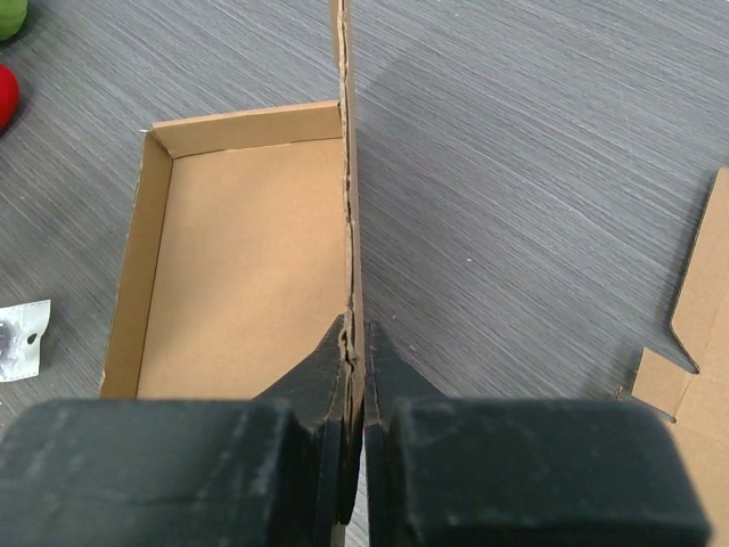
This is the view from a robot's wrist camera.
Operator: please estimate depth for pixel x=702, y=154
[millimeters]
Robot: 277 millimeters
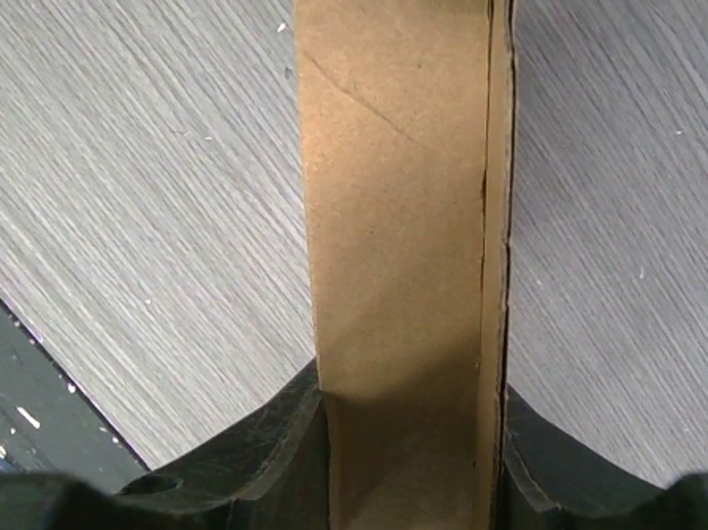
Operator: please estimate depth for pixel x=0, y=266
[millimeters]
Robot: 281 millimeters
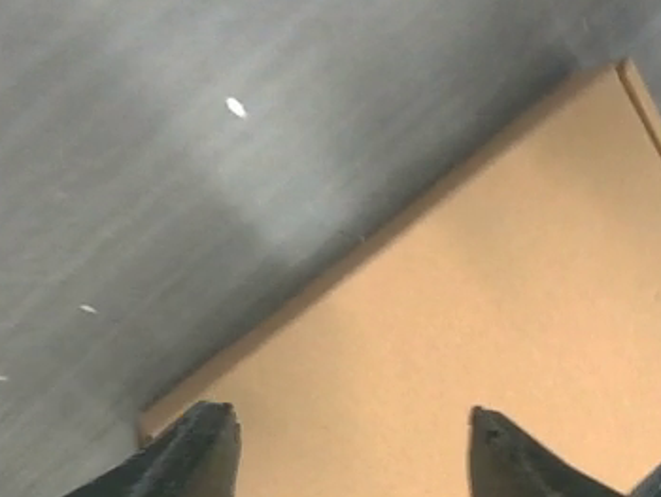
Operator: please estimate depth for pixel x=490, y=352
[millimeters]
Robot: 244 millimeters
